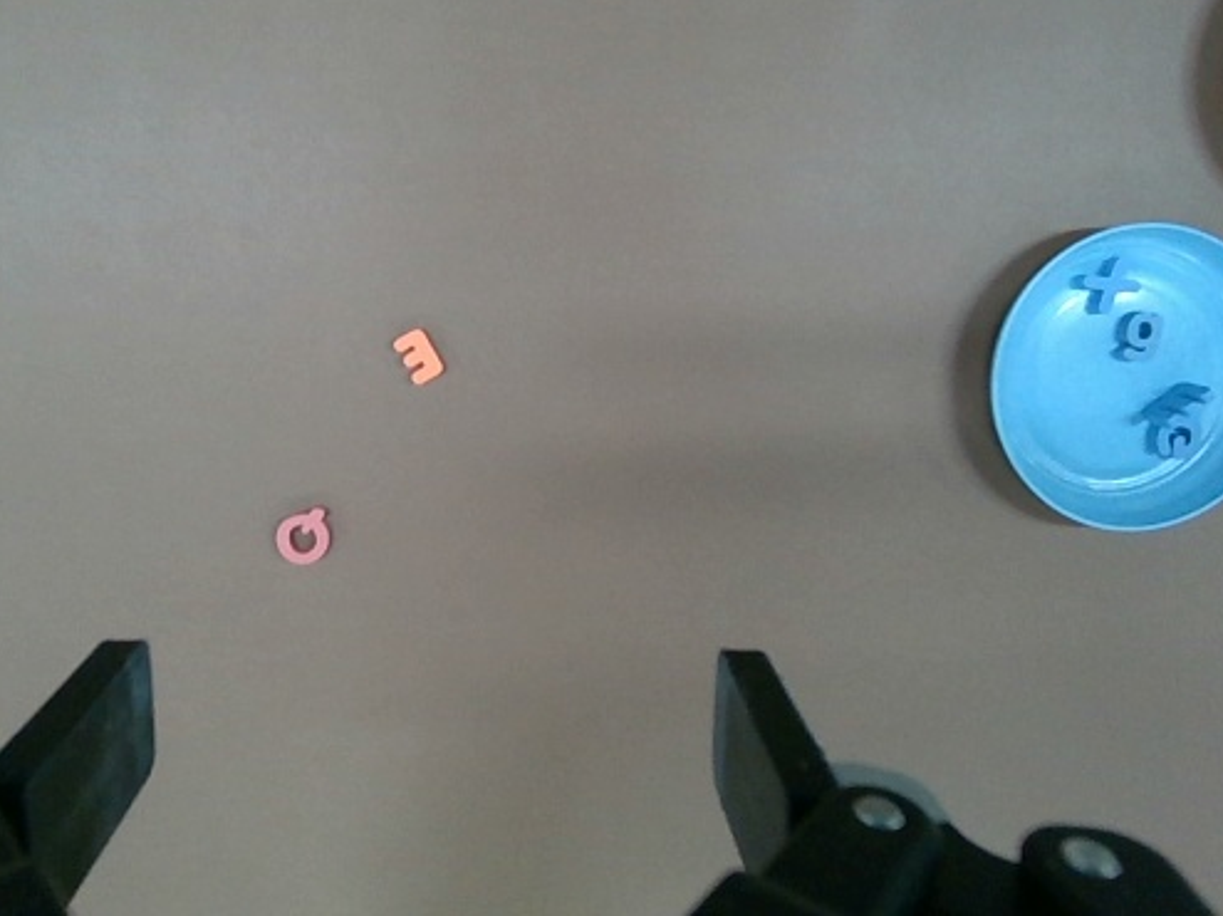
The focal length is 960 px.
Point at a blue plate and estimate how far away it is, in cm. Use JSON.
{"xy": [1135, 389], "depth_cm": 62.8}
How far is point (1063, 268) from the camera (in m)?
0.612
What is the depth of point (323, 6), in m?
0.584
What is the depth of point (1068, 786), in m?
0.657
